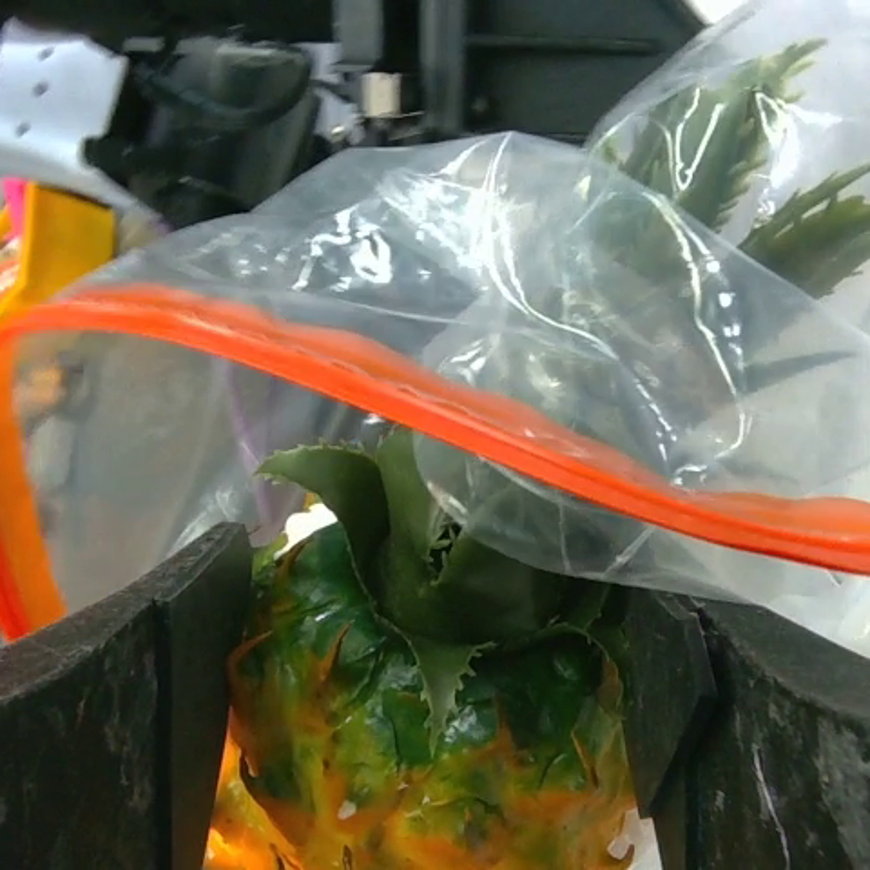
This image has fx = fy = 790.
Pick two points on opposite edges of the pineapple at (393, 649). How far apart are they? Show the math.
Real span ≈ 6.1 cm
Edges: (238, 649), (618, 649)
Span in pixels = 618 - 238 = 380 px
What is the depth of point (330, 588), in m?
0.123
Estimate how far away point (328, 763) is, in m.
0.114
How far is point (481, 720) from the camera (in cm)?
11.4
